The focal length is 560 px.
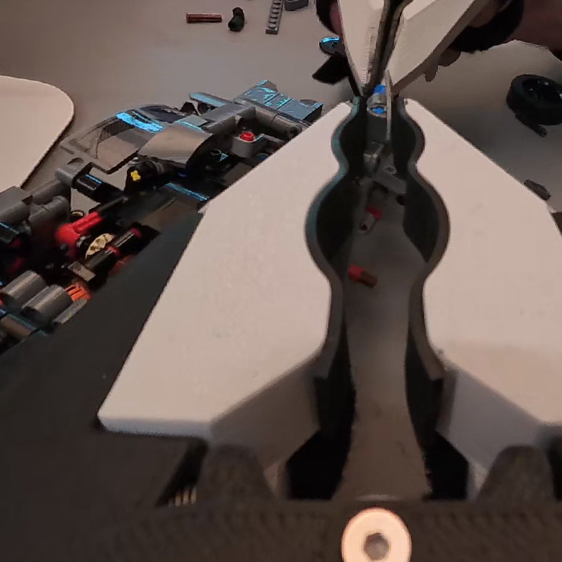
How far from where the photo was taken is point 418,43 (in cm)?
15.5

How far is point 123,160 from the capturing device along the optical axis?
21.2 centimetres

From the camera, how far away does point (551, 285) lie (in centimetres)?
7.6

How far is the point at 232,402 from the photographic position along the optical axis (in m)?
0.072

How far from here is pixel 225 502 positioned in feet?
0.208

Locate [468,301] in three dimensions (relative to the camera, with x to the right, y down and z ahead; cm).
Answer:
(2.7, 0.2, 7.7)

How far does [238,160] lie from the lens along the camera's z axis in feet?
0.782

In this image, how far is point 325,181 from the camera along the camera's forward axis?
101 millimetres

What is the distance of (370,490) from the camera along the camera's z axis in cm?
19.3

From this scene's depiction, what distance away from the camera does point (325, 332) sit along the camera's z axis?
0.077 m
